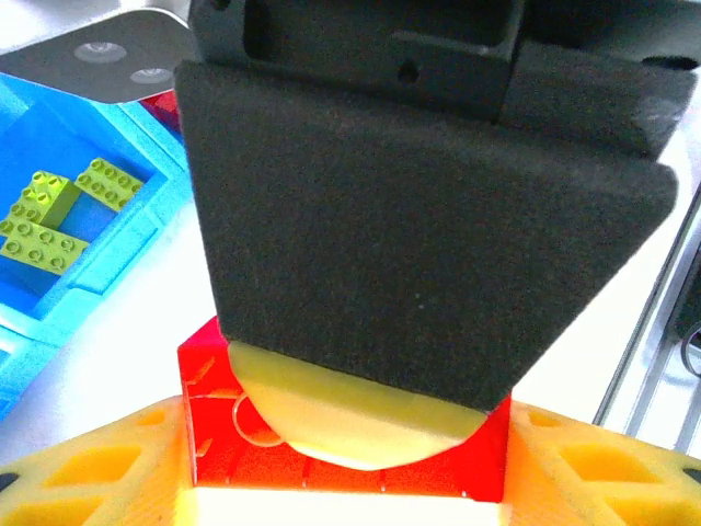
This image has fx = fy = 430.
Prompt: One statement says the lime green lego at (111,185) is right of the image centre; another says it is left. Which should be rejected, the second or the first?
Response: The first

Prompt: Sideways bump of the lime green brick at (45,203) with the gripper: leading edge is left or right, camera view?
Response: Left

